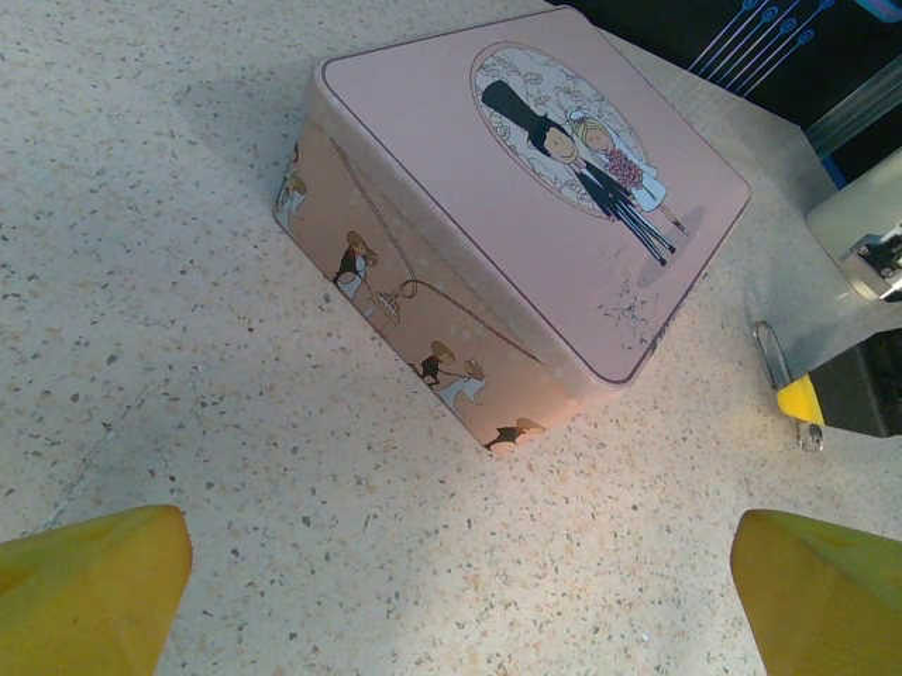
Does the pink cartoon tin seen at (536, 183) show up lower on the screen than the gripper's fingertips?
no

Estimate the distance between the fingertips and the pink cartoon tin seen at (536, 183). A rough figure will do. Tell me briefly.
approx 187 mm

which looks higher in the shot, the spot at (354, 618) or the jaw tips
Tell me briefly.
In the shot, the jaw tips appear higher than the spot at (354, 618).

